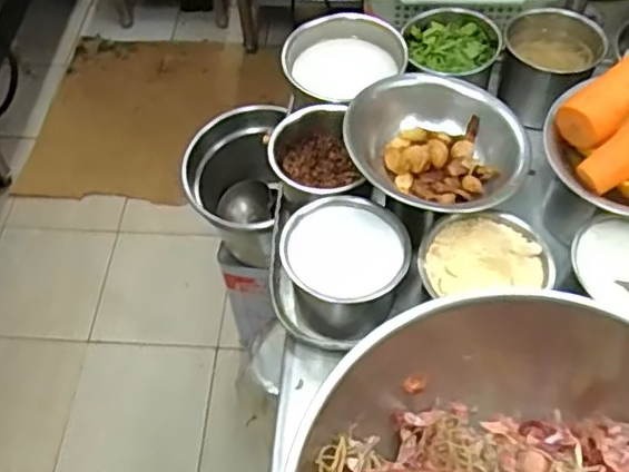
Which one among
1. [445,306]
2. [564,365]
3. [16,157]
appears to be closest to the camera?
[445,306]

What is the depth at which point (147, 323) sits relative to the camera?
1.587 meters

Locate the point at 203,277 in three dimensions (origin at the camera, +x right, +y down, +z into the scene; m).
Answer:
(-0.272, 0.102, 1.617)

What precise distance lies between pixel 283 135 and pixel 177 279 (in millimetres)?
1077

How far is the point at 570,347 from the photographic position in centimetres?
65.2

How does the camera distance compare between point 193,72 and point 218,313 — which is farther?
point 193,72

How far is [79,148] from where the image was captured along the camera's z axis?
74.34 inches

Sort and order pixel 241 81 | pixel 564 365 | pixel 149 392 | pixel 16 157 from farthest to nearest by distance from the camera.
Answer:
1. pixel 241 81
2. pixel 16 157
3. pixel 149 392
4. pixel 564 365

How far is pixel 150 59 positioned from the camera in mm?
2065

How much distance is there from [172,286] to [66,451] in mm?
431

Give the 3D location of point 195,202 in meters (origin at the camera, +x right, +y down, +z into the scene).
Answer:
(-0.200, -0.057, 1.115)

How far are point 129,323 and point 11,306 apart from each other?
1.003ft

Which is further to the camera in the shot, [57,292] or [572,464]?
[57,292]

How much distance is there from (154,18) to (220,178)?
1220 mm

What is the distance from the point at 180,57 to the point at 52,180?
570 mm

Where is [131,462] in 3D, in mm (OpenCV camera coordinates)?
(-386, 479, 1399)

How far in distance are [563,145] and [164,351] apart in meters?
1.183

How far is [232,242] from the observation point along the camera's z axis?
1.234 meters

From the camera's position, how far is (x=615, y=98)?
53.9cm

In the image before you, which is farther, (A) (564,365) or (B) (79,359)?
(B) (79,359)

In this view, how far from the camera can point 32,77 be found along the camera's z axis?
1.976 meters

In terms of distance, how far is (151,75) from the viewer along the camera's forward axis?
2.001m

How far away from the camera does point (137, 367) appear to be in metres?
1.520
